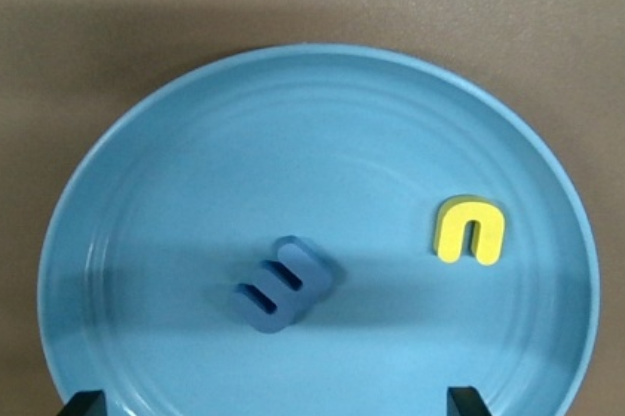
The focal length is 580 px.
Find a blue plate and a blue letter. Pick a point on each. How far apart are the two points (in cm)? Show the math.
Blue plate: at (135, 199), depth ≈ 20.4 cm
Blue letter: at (285, 281), depth ≈ 21.4 cm
Difference in the image plane ≈ 6.1 cm
Depth difference = 21.4 - 20.4 = 1.0 cm
Distance = √(difference in the image plane² + depth difference²) = √(6.1² + 1.0²) = 6.2 cm
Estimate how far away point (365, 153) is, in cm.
20.5
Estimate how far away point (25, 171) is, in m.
0.209
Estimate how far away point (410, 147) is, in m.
0.204
